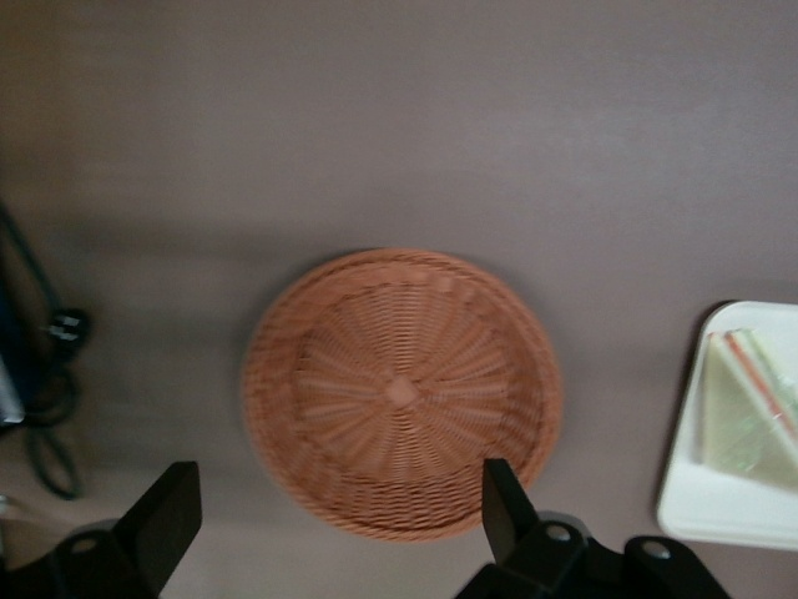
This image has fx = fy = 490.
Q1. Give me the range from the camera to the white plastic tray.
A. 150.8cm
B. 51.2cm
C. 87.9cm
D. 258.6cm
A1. B

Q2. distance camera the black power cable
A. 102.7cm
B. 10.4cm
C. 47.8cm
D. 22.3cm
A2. C

